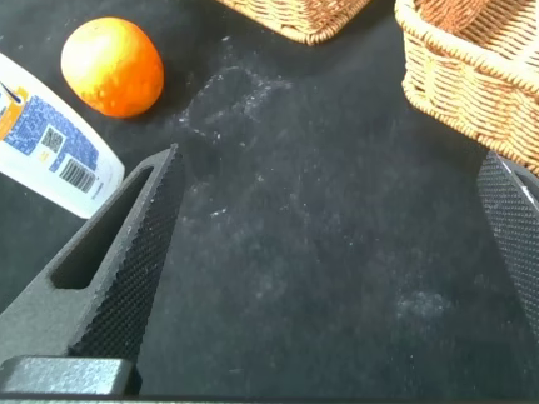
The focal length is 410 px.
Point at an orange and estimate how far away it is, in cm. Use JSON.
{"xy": [110, 61], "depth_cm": 30.2}
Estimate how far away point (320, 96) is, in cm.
30.3
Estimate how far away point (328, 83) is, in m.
0.31
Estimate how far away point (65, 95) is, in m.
0.40
